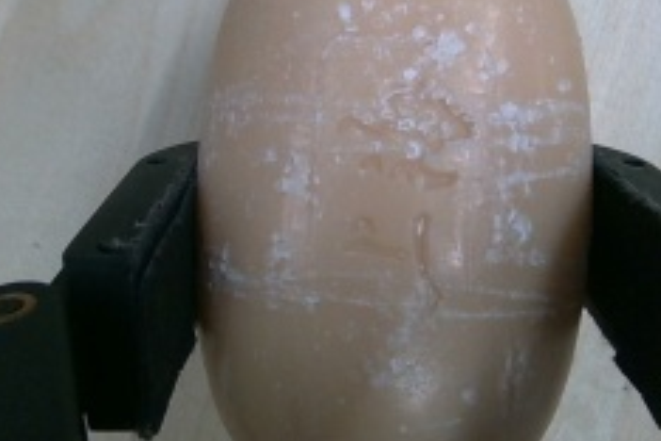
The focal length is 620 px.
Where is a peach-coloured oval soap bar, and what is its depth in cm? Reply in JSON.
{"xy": [399, 190], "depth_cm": 7.3}
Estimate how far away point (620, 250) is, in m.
0.08
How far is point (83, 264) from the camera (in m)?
0.07
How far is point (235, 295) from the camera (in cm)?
7.7
